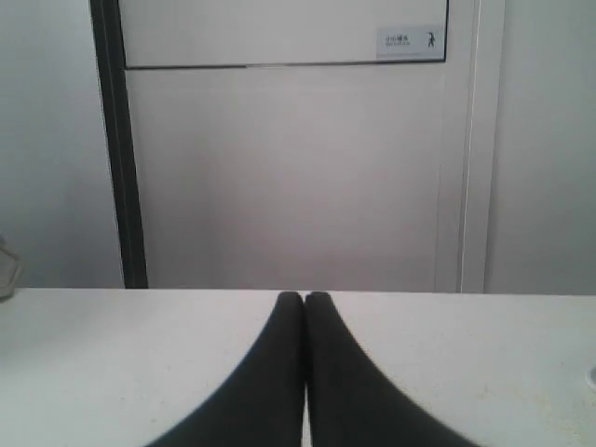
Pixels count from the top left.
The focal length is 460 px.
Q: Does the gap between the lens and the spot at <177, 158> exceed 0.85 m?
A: yes
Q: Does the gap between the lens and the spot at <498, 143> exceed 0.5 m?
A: yes
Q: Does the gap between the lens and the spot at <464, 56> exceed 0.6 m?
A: yes
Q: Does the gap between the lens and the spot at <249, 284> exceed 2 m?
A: no
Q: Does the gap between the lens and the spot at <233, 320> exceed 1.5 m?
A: no
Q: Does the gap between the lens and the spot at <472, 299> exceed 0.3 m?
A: yes
